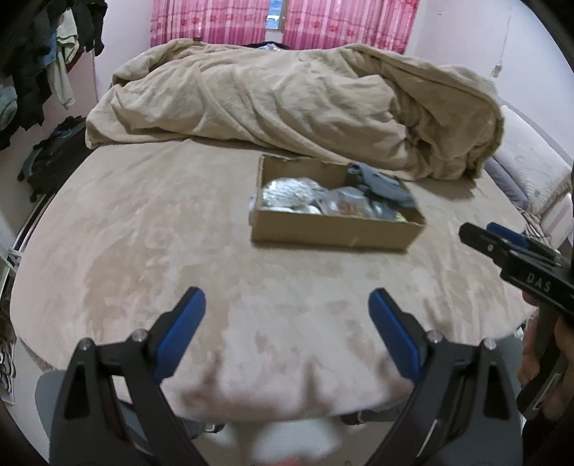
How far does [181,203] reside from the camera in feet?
1.066

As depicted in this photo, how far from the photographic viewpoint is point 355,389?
0.200 m

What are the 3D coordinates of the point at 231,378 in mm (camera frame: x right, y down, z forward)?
(-57, 154, 190)

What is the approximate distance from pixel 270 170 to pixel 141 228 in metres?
0.223

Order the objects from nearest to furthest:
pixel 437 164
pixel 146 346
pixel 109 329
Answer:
pixel 146 346, pixel 109 329, pixel 437 164

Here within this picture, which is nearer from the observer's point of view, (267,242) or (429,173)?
(267,242)

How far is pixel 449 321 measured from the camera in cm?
25.9

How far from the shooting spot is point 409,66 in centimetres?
33.2

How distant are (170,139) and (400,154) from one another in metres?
0.564

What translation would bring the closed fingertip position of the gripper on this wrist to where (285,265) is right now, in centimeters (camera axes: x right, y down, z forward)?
(0.0, 0.8, 15.2)

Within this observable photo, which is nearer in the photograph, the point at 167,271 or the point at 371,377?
the point at 371,377

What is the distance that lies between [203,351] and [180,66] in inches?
23.49

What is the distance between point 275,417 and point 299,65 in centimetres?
73.8

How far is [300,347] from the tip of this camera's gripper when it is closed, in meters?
0.132

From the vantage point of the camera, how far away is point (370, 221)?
0.880ft

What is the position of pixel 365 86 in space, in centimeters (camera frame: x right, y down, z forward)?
(17.9, -32.5, 39.1)

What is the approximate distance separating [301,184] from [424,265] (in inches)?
9.80

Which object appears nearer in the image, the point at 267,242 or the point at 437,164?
the point at 267,242

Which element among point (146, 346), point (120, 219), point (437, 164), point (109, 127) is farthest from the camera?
point (437, 164)

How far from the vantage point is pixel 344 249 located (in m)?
0.312

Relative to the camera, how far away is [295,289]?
0.864 feet

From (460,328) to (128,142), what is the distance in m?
0.819

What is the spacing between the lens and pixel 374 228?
0.281 meters

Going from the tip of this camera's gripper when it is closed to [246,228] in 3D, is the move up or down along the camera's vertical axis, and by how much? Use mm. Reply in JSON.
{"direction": "up", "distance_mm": 40}

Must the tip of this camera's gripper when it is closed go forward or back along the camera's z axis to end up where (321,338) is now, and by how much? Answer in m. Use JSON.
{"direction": "forward", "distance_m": 0.101}

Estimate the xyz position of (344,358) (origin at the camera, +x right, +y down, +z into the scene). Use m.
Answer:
(0.069, 0.148, 0.220)

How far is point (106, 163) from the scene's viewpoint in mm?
369
